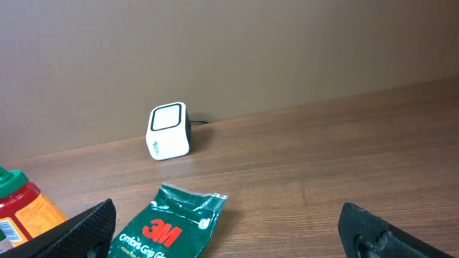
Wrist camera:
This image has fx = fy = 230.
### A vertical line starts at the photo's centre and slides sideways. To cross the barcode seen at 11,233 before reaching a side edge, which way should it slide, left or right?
left

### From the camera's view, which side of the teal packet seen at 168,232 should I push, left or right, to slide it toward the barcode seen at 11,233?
right

